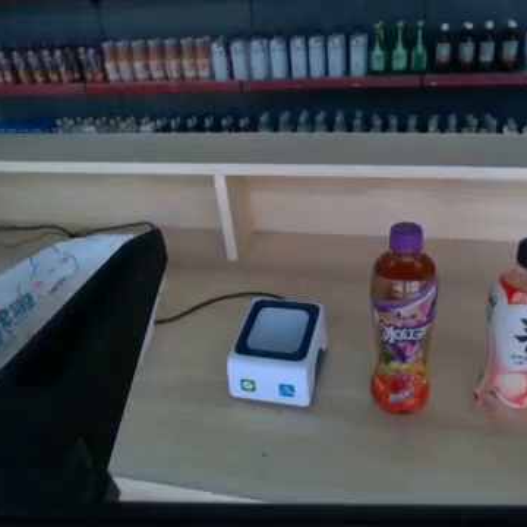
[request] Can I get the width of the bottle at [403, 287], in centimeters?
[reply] 5.1 cm
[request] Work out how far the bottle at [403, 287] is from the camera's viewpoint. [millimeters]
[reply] 386 mm
